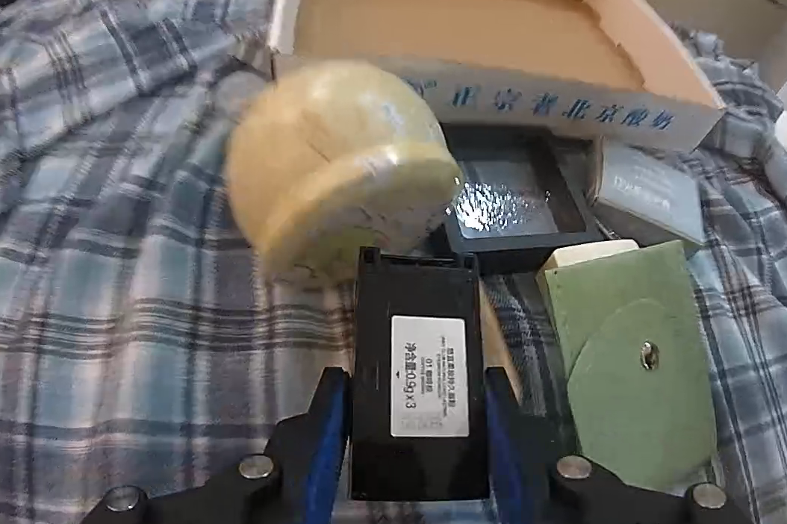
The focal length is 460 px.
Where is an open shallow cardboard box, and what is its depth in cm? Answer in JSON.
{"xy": [467, 13], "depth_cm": 27.7}
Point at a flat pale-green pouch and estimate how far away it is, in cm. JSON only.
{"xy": [631, 363], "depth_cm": 14.6}
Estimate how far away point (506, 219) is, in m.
0.201
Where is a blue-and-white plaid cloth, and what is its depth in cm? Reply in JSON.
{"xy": [41, 356], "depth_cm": 12.7}
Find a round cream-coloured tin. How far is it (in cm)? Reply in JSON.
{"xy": [340, 162], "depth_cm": 11.4}
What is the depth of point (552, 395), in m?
0.159
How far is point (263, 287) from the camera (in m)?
0.164
